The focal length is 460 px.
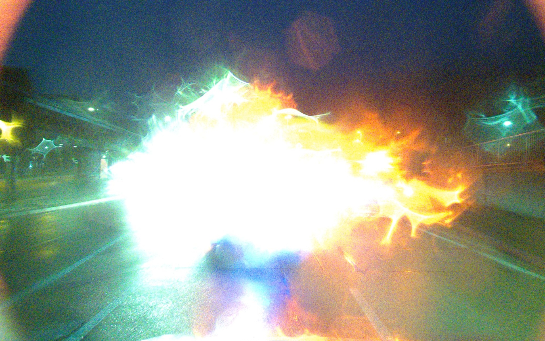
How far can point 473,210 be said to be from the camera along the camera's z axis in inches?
609

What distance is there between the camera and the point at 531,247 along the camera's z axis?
26.4 ft

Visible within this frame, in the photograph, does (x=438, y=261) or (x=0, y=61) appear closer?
(x=438, y=261)

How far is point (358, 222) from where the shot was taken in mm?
11961

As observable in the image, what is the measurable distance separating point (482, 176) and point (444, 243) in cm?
984

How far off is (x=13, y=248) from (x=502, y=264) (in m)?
8.81

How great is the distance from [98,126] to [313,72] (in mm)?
25325

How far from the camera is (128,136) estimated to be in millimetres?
45001

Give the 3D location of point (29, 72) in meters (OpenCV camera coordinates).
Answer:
(-13.46, -4.97, 24.96)

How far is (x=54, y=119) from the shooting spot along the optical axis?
82.2 feet

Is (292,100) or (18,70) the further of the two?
(292,100)

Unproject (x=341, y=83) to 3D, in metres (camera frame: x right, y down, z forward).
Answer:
(7.31, -9.02, 51.55)

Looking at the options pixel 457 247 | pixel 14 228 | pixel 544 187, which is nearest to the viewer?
pixel 457 247

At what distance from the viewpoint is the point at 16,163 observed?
20.1 m

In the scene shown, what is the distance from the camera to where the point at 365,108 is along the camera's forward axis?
50524 millimetres

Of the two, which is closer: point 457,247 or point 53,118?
point 457,247

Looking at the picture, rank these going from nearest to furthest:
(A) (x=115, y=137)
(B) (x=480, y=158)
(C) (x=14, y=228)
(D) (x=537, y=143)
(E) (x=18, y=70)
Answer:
(C) (x=14, y=228) < (D) (x=537, y=143) < (B) (x=480, y=158) < (E) (x=18, y=70) < (A) (x=115, y=137)

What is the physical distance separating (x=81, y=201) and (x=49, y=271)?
551 inches

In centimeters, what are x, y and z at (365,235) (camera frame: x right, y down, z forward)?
(226, 164, 1169)

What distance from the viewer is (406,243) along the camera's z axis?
948 centimetres

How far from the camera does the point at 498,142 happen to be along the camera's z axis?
56.2ft

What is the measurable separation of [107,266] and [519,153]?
1356cm

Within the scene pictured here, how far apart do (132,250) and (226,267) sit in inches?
80.5
